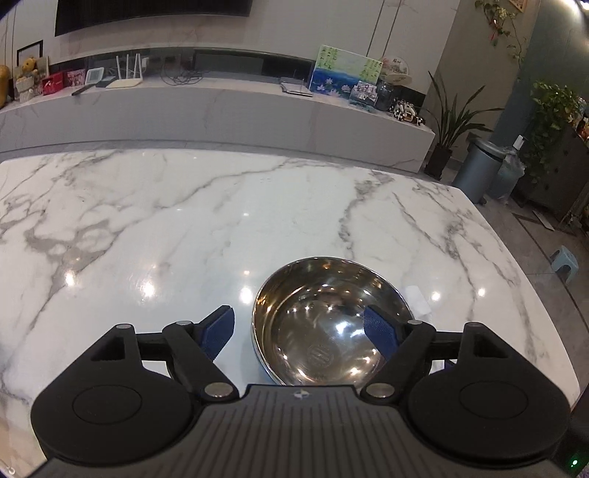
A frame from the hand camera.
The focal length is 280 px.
The depth of the bowl at [324, 327] is 21.1 cm.
In camera coordinates, pixel [190, 102] has a depth of 114.6 cm.
The marble counter at [147, 220] sits 31.1 cm from the camera.
Of the pair pixel [456, 227] and the white cloth at [418, 300], the one farther out is pixel [456, 227].
From the lens, pixel [141, 210] is about 32.1 cm away.
